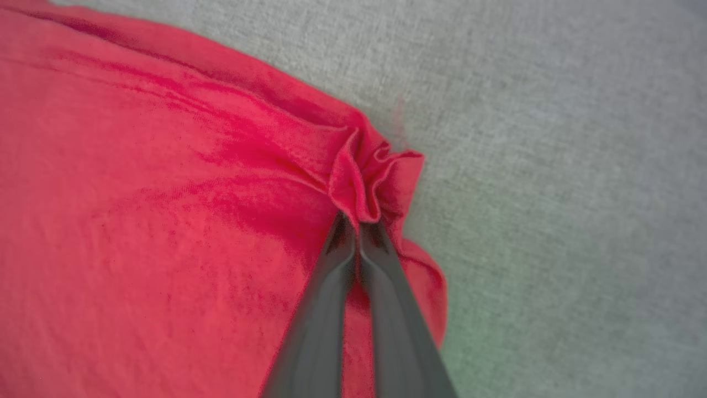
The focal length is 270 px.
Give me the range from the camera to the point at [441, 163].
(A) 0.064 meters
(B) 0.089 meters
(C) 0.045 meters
B
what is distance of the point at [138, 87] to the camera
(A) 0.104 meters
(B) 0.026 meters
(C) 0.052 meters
A
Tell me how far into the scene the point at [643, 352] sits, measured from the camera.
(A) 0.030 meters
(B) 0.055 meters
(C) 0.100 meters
C
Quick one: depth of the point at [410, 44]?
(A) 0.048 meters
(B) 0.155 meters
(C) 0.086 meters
C
